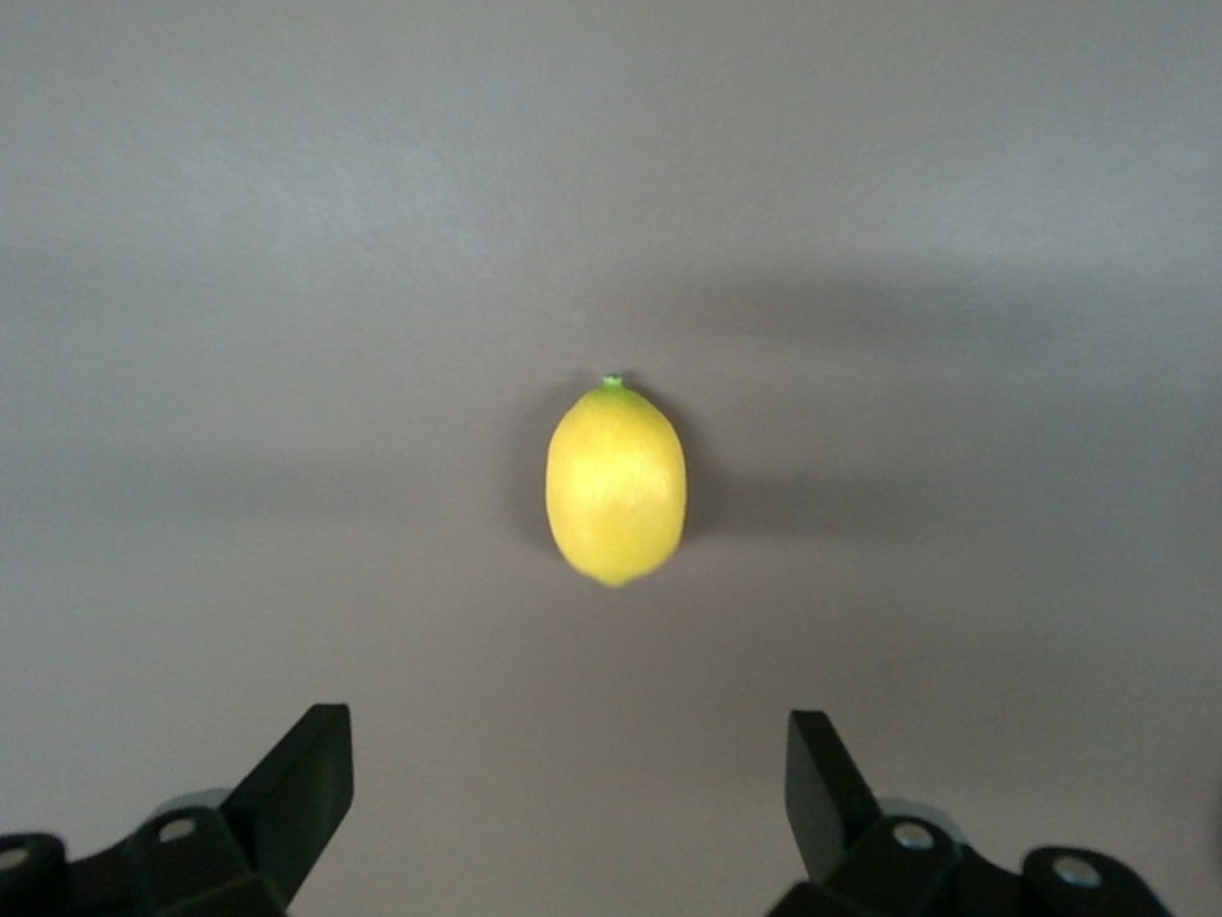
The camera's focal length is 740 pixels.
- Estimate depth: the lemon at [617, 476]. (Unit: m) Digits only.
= 0.309
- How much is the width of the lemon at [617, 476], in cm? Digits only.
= 5.9
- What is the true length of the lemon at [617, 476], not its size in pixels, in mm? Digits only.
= 95
